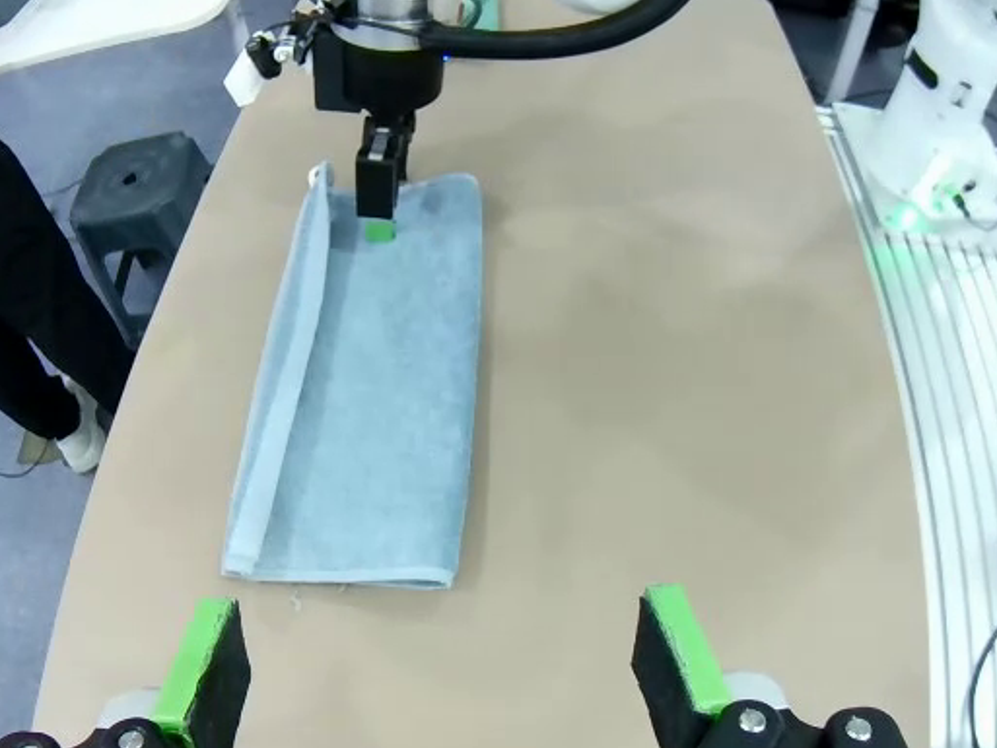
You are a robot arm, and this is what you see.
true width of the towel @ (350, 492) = 0.159 metres
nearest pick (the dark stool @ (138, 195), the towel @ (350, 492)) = The towel
